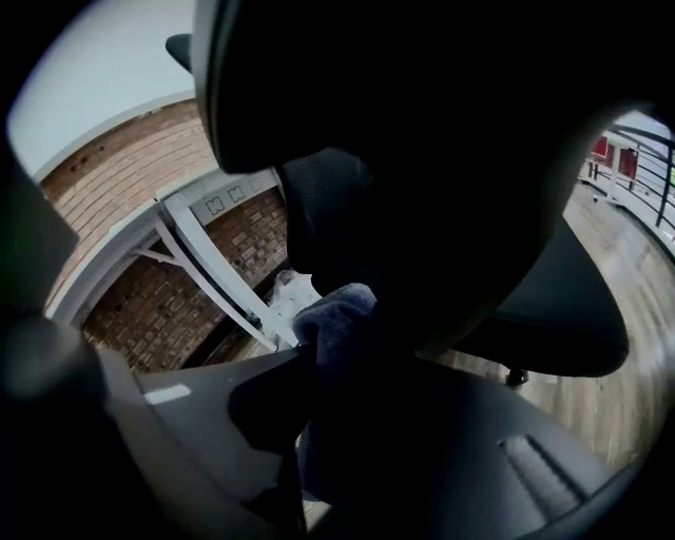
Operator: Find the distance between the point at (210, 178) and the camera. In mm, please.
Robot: 329 mm or so.
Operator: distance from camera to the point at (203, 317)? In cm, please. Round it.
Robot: 78 cm, roughly.
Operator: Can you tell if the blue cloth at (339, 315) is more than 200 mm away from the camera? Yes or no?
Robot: No.
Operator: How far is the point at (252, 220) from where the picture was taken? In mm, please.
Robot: The point at (252, 220) sits about 979 mm away.
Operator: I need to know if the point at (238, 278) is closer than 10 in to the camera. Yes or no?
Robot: No.
